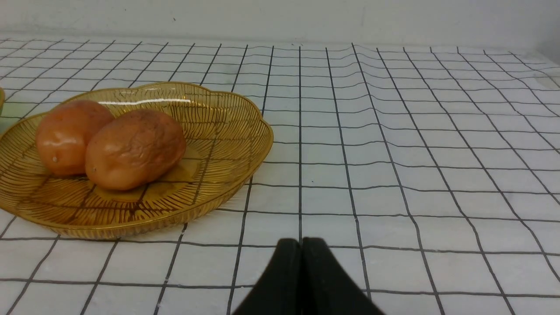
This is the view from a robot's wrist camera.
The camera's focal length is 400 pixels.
gripper aperture needed for the potato located at <137, 148>, in centimetres? Round it. Spell it out.
=> six centimetres
What is the real-world size of the potato located at <137, 148> at its longest, in centimetres? Round it. Spell it out.
=> nine centimetres
How far back from the lens is the potato located at <137, 148>, in centimetres? Round it. Spell it out.
=> thirty-three centimetres
